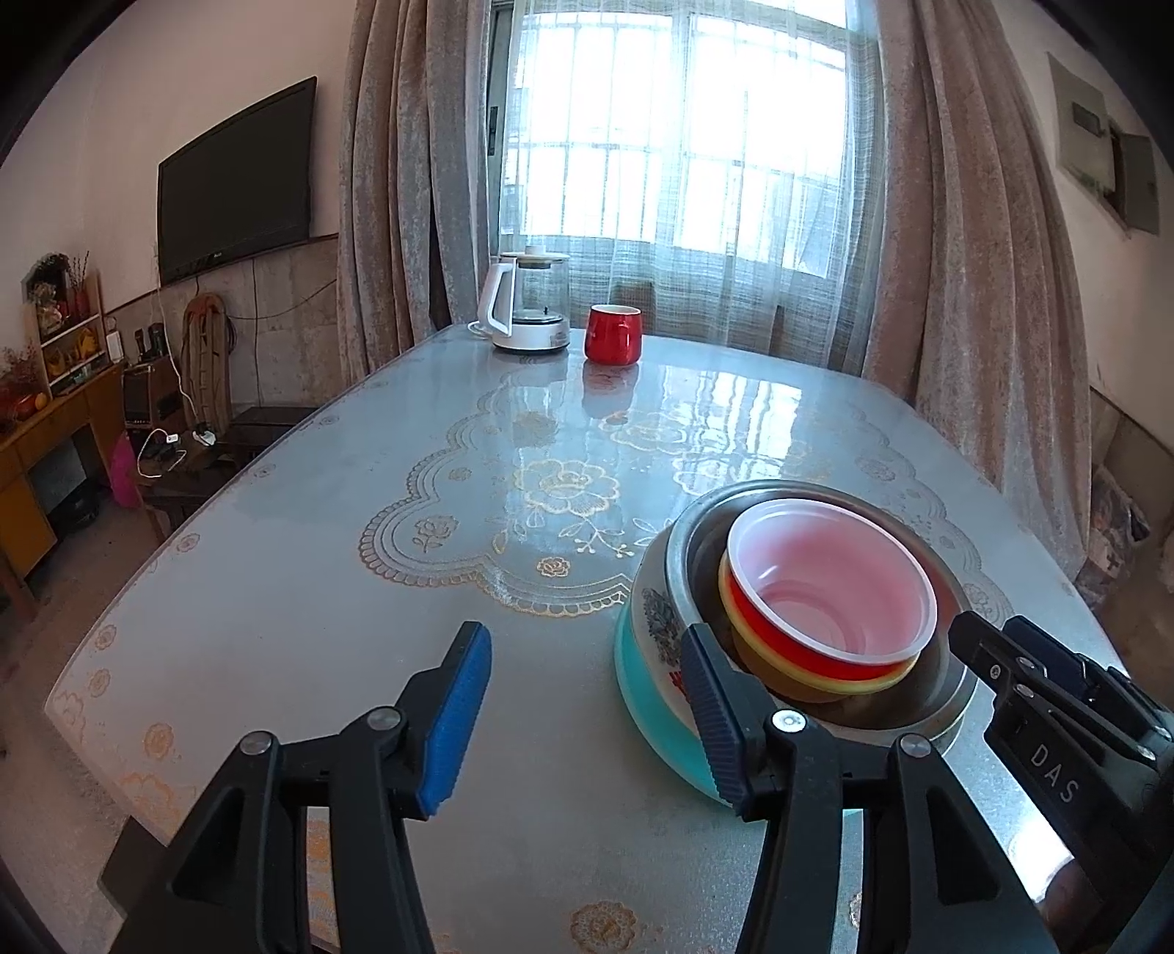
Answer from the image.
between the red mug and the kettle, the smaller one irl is the red mug.
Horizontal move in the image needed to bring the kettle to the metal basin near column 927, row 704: right.
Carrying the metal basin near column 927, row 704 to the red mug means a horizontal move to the left in the frame.
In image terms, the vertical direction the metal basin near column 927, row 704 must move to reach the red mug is up.
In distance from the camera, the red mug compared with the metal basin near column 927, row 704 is farther.
